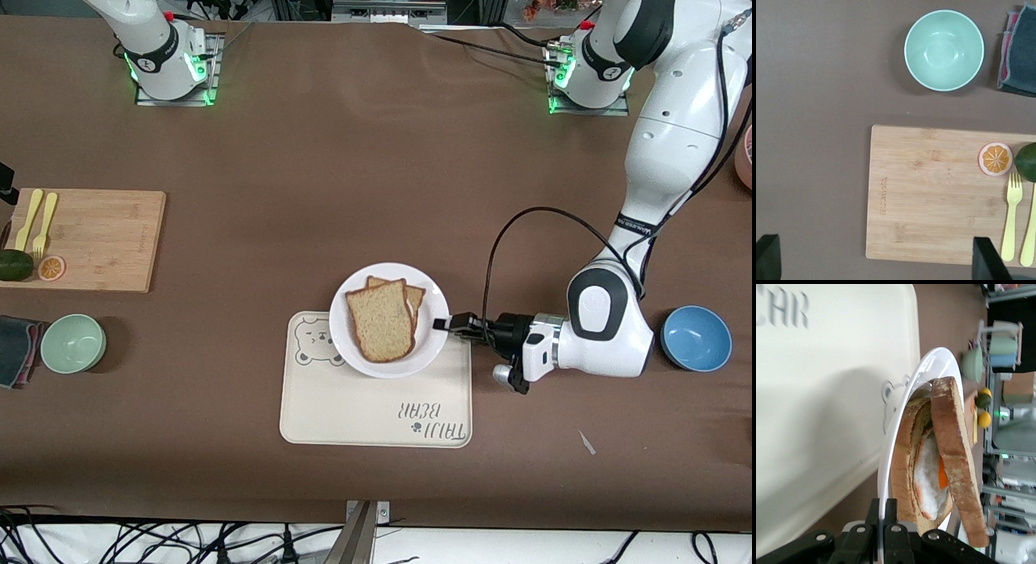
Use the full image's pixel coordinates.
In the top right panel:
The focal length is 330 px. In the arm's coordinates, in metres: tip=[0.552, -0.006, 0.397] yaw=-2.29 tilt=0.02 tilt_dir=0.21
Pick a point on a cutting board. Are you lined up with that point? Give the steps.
Cutting board: pixel (941, 192)
Spot straight below the gripper: (896, 137)
Gap right in the picture ≈ 0.075 m
Gap up in the picture ≈ -0.095 m
Picture right, in the arm's axes = (cos(yaw), sin(yaw)) = (cos(-2.29), sin(-2.29)) = (-0.659, -0.752)
Picture up, in the arm's axes = (-sin(yaw), cos(yaw)) = (0.752, -0.659)
Move = gap right * picture right + gap up * picture up = 0.075 * (-0.659, -0.752) + (-0.095) * (0.752, -0.659) = (-0.121, 0.006) m
Goal = tip + move = (0.552, -0.006) + (-0.121, 0.006) = (0.431, 0.000) m
Length of the move = sqrt((-0.121)^2 + 0.006^2) = 0.121 m
Lined up (within 0.02 m)? 0.121 >= 0.02, so no
